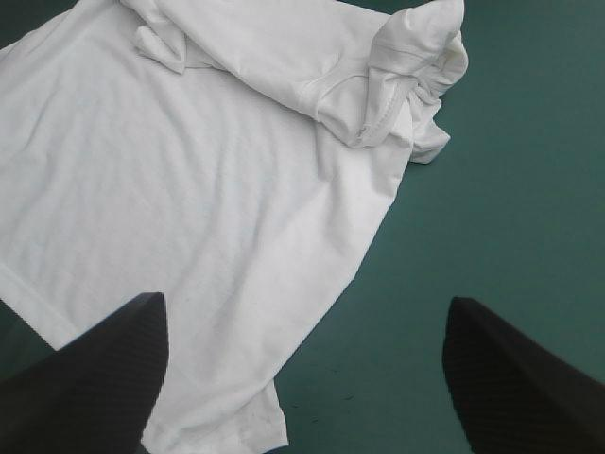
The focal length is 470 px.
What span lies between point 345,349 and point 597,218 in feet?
0.91

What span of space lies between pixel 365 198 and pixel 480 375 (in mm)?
341

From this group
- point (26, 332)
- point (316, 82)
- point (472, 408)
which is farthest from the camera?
point (316, 82)

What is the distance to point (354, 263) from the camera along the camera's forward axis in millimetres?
418

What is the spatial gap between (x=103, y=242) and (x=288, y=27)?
0.951 ft

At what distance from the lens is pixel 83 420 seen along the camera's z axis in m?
0.08

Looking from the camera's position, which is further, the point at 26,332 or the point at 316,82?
the point at 316,82

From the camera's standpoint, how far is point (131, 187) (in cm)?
42.9

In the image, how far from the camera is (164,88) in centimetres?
46.2

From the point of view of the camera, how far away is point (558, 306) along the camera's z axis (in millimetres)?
421

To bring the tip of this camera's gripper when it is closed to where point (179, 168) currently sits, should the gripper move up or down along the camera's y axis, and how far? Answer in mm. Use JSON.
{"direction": "up", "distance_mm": 66}

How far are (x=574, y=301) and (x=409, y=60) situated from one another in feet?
0.86

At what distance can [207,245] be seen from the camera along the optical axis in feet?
1.36

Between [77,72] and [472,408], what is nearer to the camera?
[472,408]

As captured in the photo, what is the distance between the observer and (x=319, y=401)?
1.244 feet

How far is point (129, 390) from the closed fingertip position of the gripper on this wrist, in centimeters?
4.4

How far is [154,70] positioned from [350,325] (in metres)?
0.31

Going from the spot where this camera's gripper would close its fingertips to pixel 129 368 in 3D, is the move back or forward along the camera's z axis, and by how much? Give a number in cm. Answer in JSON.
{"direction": "back", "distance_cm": 2.4}

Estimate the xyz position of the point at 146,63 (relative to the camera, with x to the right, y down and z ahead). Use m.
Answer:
(-0.155, -0.142, 0.472)

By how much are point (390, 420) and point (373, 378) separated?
0.109ft

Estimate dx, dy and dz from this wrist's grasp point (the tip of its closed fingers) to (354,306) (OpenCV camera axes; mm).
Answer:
(44, 57, 285)

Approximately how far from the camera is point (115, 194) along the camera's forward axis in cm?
42.5

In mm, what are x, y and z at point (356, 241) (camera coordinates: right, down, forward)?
(50, 33, 424)

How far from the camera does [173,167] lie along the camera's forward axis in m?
0.44

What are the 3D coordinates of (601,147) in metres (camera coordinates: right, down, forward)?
(0.307, -0.059, 0.482)

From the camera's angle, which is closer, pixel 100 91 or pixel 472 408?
pixel 472 408

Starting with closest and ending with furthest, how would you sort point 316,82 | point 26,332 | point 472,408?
point 472,408, point 26,332, point 316,82
